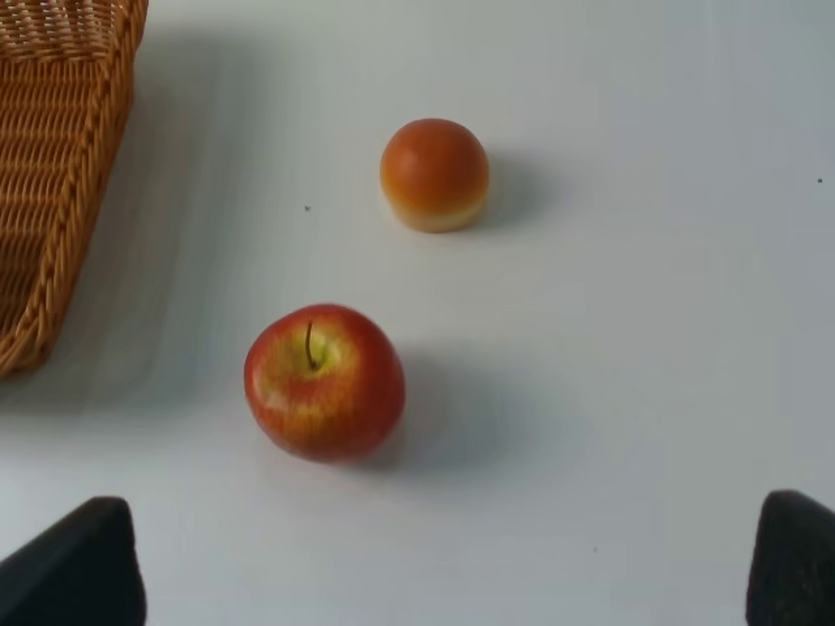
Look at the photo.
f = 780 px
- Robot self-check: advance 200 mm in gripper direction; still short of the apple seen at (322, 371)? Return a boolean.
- True
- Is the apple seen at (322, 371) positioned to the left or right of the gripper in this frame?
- Pretty sure it's left.
